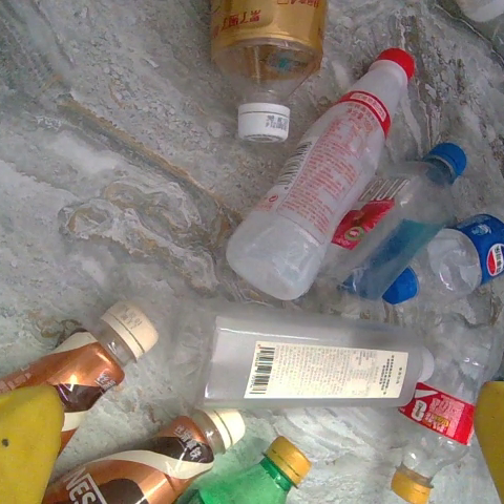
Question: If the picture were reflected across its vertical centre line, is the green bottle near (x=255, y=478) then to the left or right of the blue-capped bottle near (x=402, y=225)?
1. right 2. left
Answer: 1

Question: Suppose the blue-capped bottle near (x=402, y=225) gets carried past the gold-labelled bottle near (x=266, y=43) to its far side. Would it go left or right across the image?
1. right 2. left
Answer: 2

